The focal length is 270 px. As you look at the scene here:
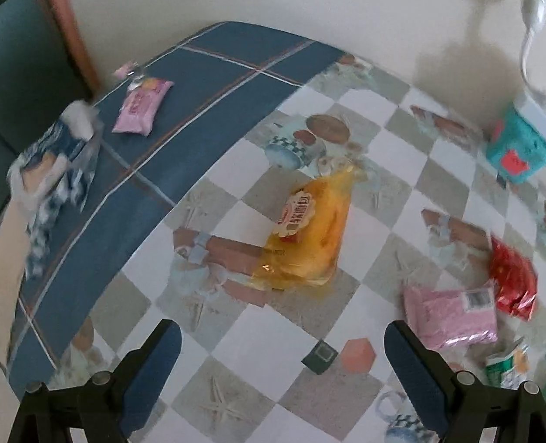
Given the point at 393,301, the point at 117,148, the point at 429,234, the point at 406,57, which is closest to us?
the point at 393,301

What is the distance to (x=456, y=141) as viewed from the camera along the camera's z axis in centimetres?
29.3

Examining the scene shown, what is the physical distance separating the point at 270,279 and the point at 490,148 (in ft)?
1.162

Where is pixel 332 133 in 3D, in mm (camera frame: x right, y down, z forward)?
(66, -101, 285)

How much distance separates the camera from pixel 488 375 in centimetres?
16.3

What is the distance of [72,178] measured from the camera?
0.216m

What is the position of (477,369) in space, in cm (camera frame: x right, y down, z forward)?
(19.9, 13.8, 17.1)

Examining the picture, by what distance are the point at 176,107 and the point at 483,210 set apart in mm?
403

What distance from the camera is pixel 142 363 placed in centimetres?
7.2

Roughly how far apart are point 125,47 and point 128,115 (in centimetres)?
74.4

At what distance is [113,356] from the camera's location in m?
0.184

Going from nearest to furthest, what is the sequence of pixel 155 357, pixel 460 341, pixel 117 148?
pixel 155 357, pixel 460 341, pixel 117 148

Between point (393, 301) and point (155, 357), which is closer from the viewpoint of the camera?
point (155, 357)

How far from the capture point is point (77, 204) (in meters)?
0.236

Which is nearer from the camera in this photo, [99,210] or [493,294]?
[493,294]

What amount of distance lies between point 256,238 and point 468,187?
259mm

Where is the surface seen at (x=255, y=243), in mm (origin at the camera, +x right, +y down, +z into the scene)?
(-15, 19, 230)

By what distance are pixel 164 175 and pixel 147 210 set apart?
0.042 meters

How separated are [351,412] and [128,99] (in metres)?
0.401

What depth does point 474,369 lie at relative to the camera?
0.565 feet

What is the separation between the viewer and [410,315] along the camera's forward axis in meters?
0.184

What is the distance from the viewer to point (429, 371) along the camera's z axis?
65 mm

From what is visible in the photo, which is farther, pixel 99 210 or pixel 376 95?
pixel 376 95
